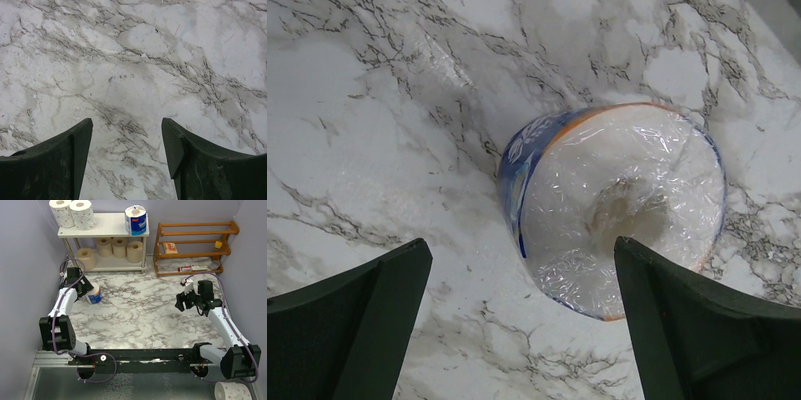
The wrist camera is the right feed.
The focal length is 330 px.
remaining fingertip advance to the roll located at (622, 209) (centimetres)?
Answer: roughly 1 cm
